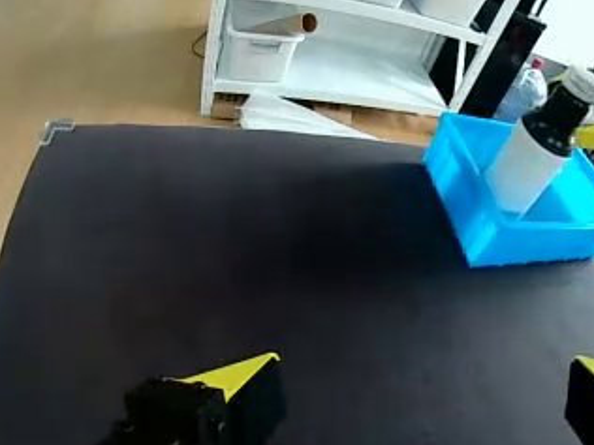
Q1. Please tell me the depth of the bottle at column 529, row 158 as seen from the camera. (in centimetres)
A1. 32

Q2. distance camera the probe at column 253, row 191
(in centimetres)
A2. not found

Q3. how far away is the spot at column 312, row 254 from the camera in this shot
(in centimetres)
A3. 35

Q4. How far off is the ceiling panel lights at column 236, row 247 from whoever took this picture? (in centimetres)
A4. not visible

